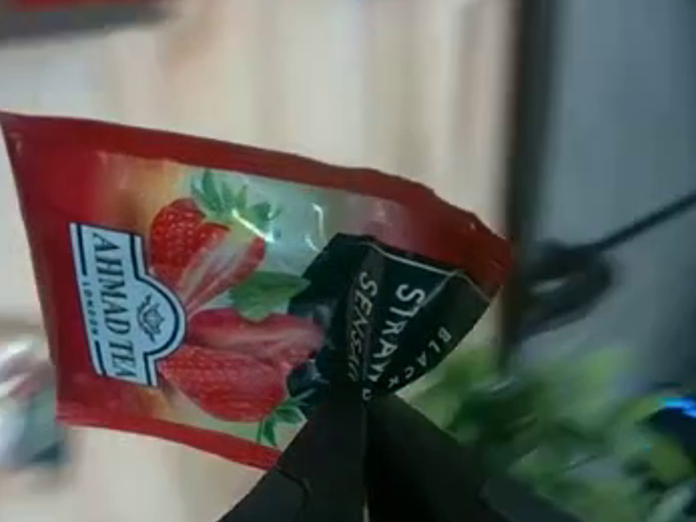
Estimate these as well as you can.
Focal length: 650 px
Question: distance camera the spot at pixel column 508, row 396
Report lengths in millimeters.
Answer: 294

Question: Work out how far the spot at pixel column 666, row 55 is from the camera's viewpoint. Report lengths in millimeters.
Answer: 2493

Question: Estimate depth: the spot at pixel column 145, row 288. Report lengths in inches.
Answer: 4.1

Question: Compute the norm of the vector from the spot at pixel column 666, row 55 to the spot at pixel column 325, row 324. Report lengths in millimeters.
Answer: 2762

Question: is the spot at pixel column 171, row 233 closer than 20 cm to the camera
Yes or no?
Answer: yes

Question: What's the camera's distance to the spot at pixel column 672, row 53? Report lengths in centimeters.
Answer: 252.5

